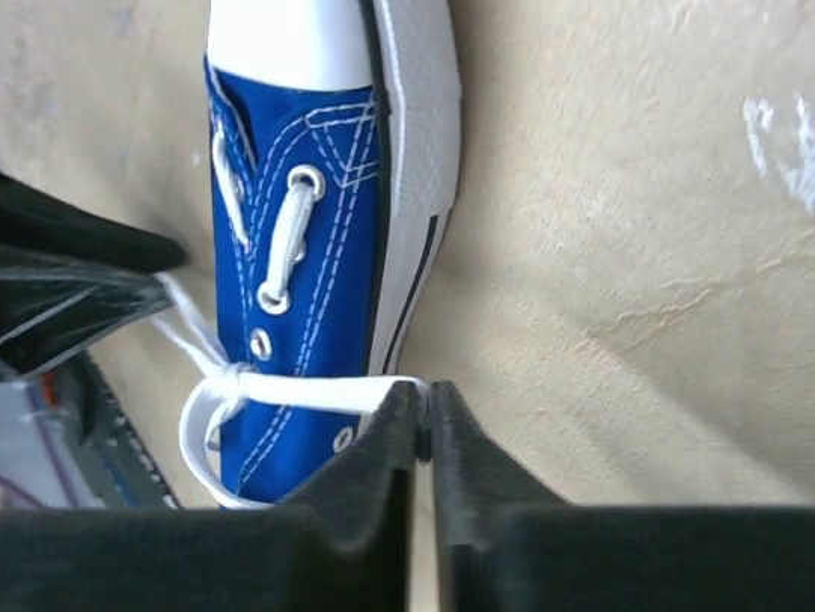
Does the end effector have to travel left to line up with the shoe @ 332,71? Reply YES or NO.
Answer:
YES
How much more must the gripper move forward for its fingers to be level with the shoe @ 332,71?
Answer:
2.4 inches
